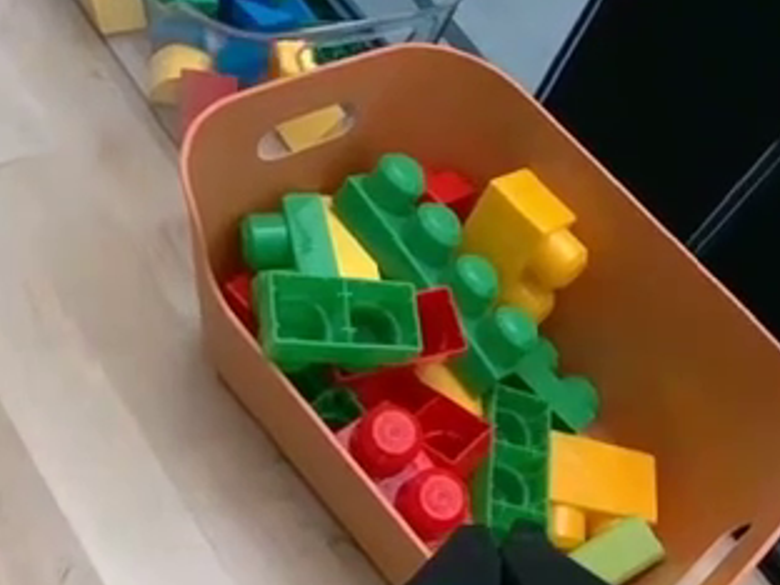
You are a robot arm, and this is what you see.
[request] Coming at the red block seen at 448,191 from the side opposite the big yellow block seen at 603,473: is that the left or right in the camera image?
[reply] Left
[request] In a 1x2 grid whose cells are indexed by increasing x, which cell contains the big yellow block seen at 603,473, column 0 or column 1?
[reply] Column 1
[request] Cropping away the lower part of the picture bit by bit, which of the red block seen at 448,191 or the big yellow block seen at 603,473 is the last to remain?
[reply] The red block
